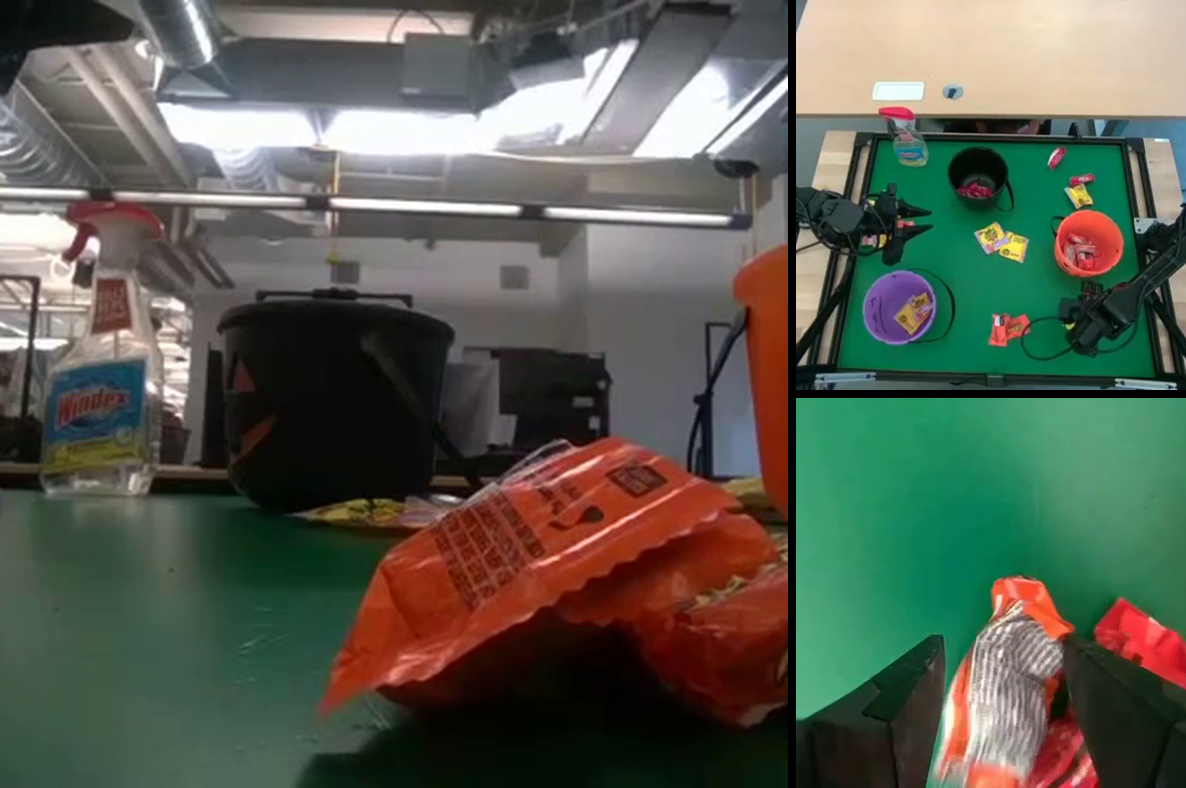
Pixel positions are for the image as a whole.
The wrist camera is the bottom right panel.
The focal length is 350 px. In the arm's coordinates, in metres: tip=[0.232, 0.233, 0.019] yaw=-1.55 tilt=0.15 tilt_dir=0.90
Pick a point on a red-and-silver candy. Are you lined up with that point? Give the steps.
Red-and-silver candy: pixel (1009, 667)
Where the gripper would land: (1007, 649)
Error right in the picture: about 0.001 m
Error up in the picture: about -0.007 m
Picture right, in the arm's axes = (cos(yaw), sin(yaw)) = (cos(-1.55), sin(-1.55)) = (0.021, -1.000)
Picture up, in the arm's axes = (-sin(yaw), cos(yaw)) = (1.000, 0.021)
Move = error right * picture right + error up * picture up = 0.001 * (0.021, -1.000) + (-0.007) * (1.000, 0.021) = (-0.007, -0.001) m
Goal = tip + move = (0.232, 0.233) + (-0.007, -0.001) = (0.225, 0.232) m
Distance to move = sqrt((-0.007)^2 + (-0.001)^2) = 0.007 m
Lined up (within 0.02 m)? 0.007 < 0.02, so yes
